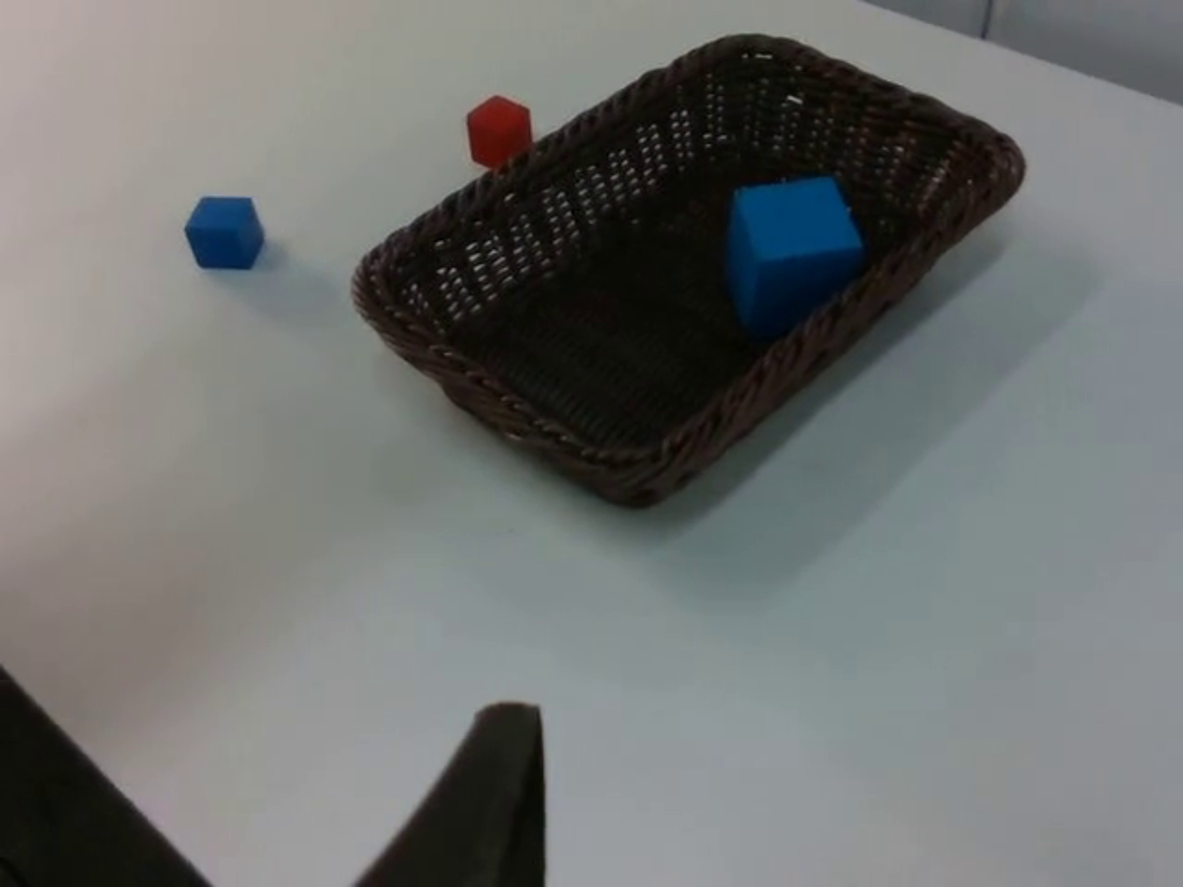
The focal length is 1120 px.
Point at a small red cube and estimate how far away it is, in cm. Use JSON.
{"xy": [500, 130], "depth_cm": 65.4}
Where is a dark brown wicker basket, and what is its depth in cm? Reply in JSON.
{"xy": [557, 294], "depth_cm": 58.2}
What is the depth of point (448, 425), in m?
0.54
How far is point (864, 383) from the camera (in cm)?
54.0
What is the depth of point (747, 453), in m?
0.52
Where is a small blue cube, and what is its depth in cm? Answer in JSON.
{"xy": [795, 244], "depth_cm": 51.3}
